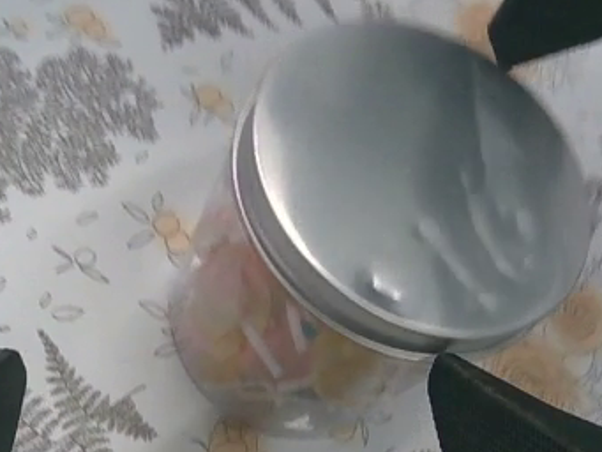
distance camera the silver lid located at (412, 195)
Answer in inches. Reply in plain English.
From where the picture was taken, the silver lid located at (412, 195) is about 5.8 in away.
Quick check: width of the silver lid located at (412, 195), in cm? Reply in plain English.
The width of the silver lid located at (412, 195) is 7.9 cm.
